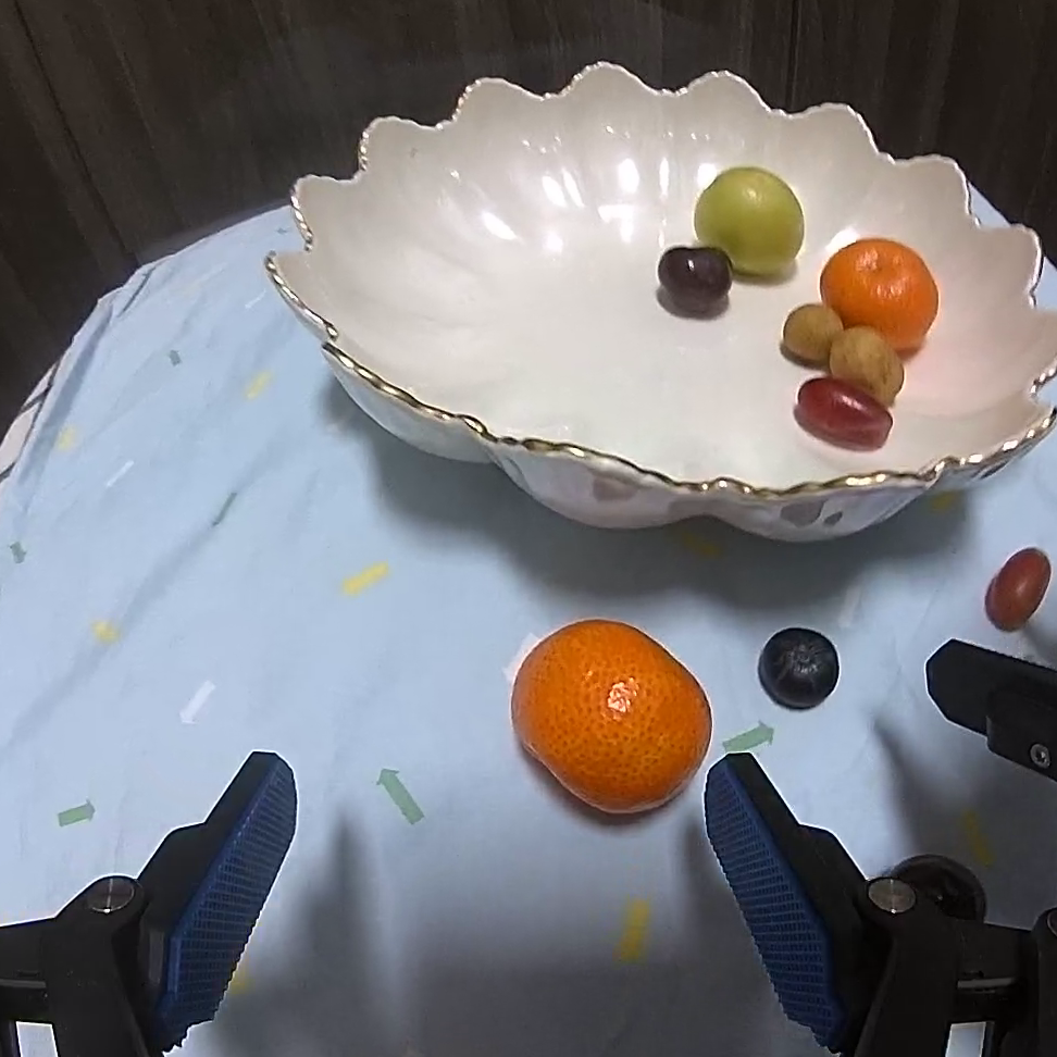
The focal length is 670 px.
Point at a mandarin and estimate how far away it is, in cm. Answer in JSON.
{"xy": [607, 709], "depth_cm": 13.0}
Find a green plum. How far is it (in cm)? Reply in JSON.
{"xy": [746, 213], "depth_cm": 22.6}
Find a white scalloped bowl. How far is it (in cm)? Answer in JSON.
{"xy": [474, 286], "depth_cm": 26.1}
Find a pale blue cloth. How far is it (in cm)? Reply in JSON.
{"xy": [456, 1053], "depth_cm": 12.6}
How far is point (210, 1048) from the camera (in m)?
0.126
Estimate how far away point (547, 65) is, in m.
0.399
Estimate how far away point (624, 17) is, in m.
0.364
